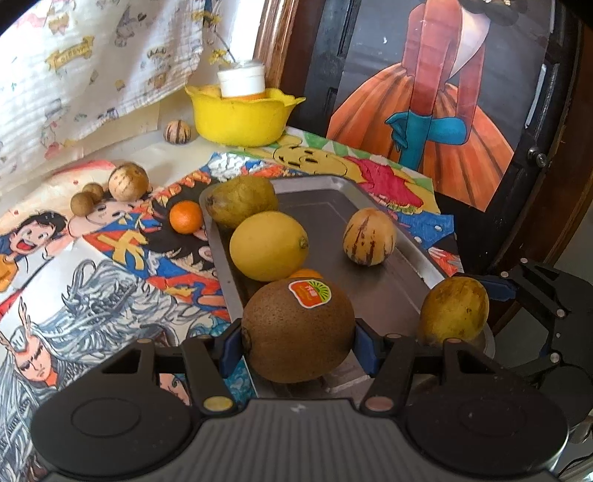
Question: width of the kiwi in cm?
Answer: About 6 centimetres.

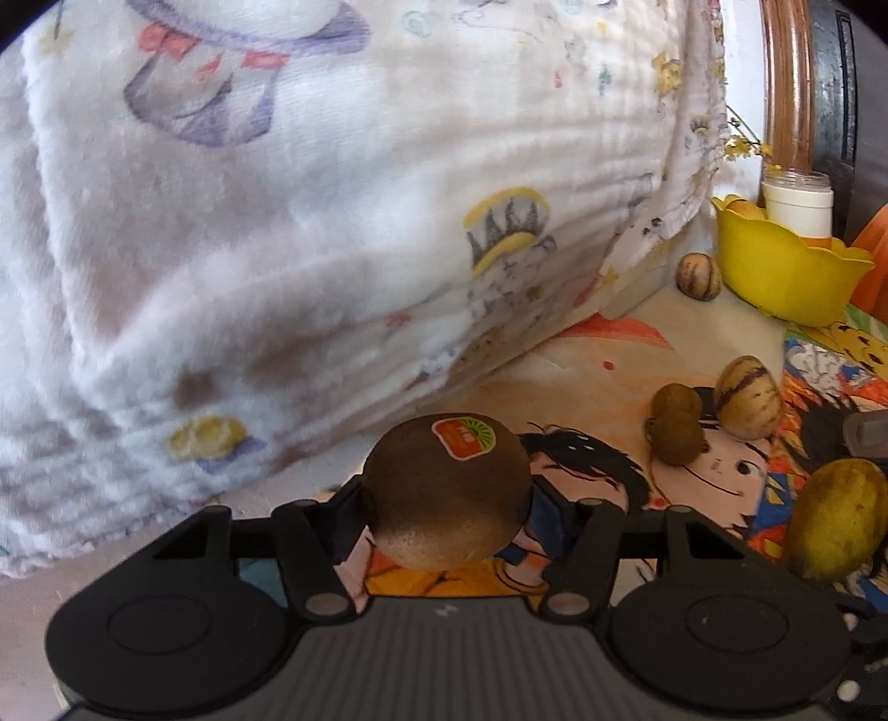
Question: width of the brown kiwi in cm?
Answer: About 5 centimetres.

